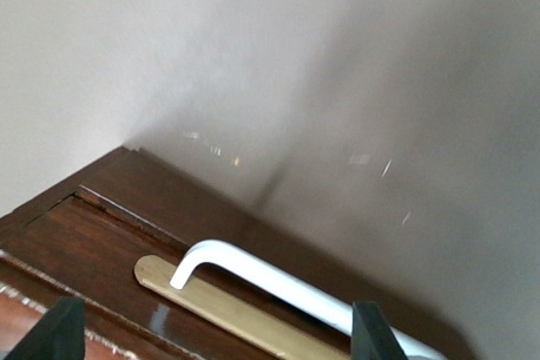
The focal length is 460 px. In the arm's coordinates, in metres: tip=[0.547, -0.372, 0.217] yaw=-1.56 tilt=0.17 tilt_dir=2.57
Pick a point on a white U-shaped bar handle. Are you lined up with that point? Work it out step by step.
White U-shaped bar handle: pixel (216, 252)
Going straight down, the gripper lands at: (261, 149)
Offset right in the picture ≈ -0.013 m
Offset up in the picture ≈ -0.014 m
Picture right, in the arm's axes = (cos(yaw), sin(yaw)) = (cos(-1.56), sin(-1.56)) = (0.011, -1.000)
Picture up, in the arm's axes = (-sin(yaw), cos(yaw)) = (1.000, 0.011)
Move = offset right × picture right + offset up × picture up = -0.013 × (0.011, -1.000) + (-0.014) × (1.000, 0.011) = (-0.014, 0.013) m
Goal = tip + move = (0.547, -0.372) + (-0.014, 0.013) = (0.533, -0.359) m
Distance to move = √((-0.014)² + 0.013²) = 0.019 m
Lined up (within 0.02 m)? 0.019 < 0.02, so yes
